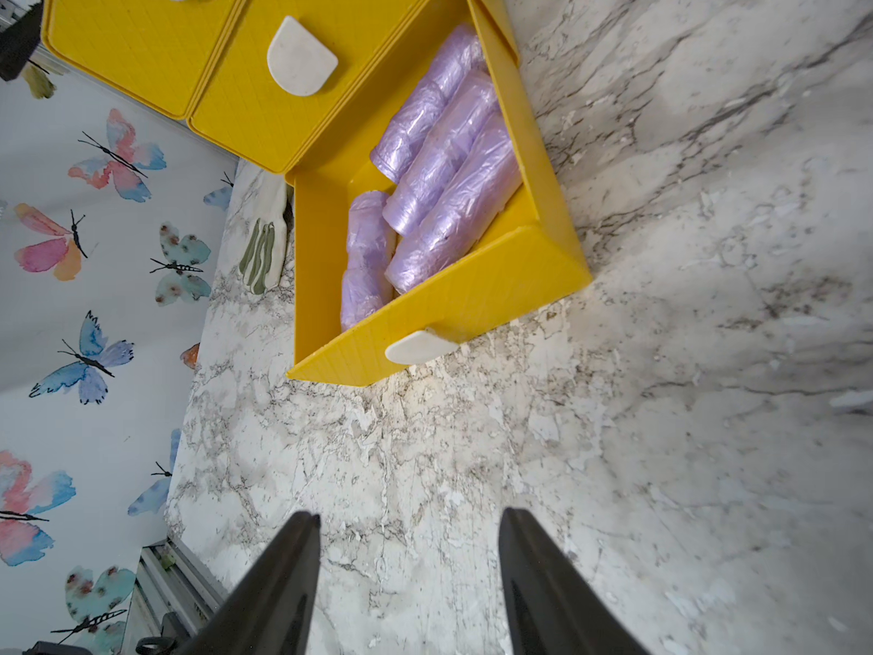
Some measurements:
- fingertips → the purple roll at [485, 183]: 6.7 inches
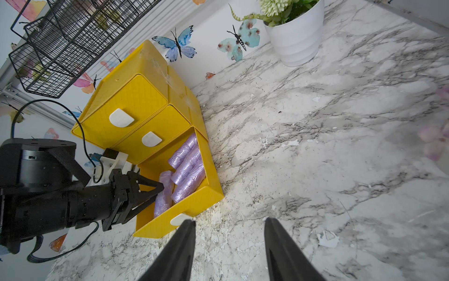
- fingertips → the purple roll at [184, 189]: 10.4 inches
